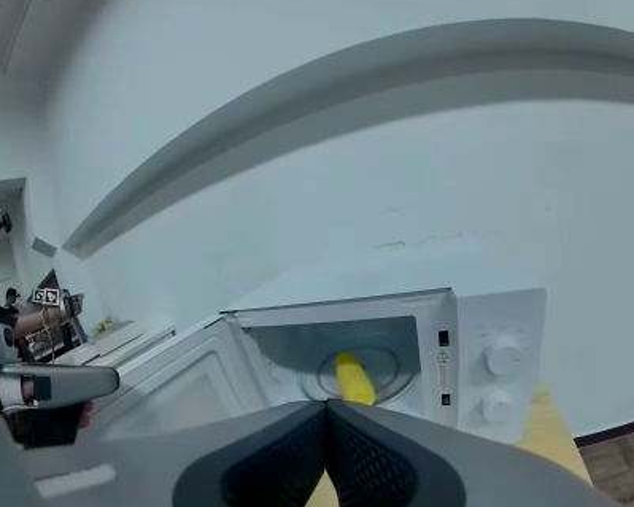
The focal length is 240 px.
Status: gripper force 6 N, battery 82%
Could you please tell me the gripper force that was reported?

6 N

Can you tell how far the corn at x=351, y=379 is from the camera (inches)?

14.7

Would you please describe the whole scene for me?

A white microwave stands with its door open on a light wooden surface against a pale wall, with a yellow object inside it. The dark fingers of a gripper are in the foreground, and other robotic equipment is visible at the left. A person can be partly seen in the background on the far left.

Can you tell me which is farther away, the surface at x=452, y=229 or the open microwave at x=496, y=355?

surface at x=452, y=229

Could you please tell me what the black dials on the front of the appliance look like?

The dials are actually white and round, not black.

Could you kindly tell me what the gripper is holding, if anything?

It doesn't appear to be holding anything.

